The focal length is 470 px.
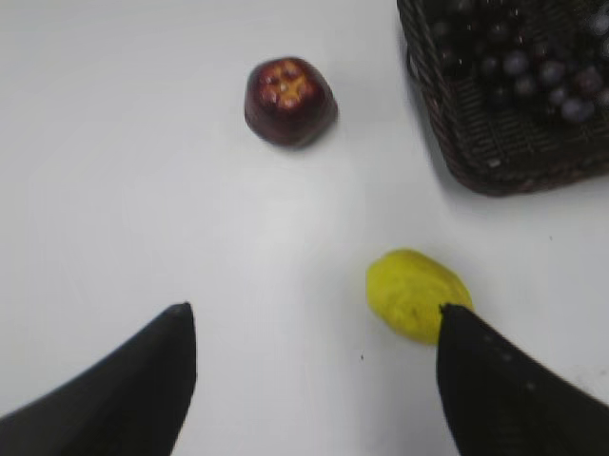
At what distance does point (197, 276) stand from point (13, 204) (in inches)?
6.80

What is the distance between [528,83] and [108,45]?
1.162ft

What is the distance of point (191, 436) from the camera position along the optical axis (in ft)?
1.25

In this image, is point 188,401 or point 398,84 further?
point 398,84

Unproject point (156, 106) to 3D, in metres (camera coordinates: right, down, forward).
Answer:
(-0.131, -0.094, 0.407)

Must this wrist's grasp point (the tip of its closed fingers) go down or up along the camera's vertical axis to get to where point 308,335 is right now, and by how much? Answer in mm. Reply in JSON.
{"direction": "down", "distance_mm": 66}

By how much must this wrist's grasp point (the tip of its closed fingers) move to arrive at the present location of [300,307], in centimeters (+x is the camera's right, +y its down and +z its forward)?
(-0.8, 4.4, 26.4)

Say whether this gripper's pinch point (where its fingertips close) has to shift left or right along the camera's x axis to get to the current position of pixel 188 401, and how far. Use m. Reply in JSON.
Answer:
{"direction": "left", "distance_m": 0.031}

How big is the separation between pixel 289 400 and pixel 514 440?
323mm

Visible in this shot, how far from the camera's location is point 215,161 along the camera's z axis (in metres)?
0.40

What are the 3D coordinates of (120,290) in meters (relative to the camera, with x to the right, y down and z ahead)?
(-0.157, 0.063, 0.393)

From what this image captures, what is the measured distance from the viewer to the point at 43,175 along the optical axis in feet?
1.34

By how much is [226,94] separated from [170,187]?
9.4 cm

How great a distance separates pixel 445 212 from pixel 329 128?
0.12m

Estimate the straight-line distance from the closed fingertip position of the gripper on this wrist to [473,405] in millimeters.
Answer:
40

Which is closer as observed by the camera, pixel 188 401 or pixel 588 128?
pixel 188 401

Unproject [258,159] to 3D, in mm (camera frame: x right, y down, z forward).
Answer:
(-42, -48, 397)

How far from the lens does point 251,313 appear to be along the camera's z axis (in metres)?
0.39

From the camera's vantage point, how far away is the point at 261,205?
39.3 cm

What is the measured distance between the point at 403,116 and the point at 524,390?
0.34m

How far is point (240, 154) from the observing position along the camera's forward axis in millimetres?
398

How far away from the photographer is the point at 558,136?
377 mm

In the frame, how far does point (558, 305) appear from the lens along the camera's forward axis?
1.223ft

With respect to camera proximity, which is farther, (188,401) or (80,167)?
(80,167)

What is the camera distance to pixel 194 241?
1.292ft
